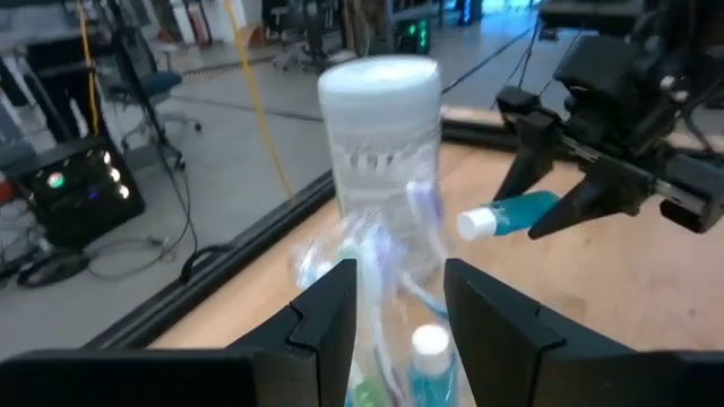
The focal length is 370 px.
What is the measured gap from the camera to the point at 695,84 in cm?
23.9

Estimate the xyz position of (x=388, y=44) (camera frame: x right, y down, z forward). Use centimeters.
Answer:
(26.4, -182.6, 410.5)

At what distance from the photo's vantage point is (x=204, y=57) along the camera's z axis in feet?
16.426

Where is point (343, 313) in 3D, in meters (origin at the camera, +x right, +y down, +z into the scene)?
(-0.005, 0.023, 0.080)

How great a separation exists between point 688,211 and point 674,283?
0.513 feet

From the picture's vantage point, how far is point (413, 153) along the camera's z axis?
0.296 m

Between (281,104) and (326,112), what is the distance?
11.761 feet

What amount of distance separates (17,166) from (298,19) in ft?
11.062

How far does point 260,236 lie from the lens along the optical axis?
1.485 feet

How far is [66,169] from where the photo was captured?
1.892 metres

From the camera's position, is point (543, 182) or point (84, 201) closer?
point (543, 182)

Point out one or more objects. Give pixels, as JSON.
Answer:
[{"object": "cup", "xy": [385, 284]}]

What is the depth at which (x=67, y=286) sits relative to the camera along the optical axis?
1.730 m

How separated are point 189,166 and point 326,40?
258.4cm

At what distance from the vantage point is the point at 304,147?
9.027 ft

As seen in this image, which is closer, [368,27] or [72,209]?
[72,209]

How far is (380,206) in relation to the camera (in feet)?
1.047

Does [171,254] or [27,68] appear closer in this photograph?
[171,254]
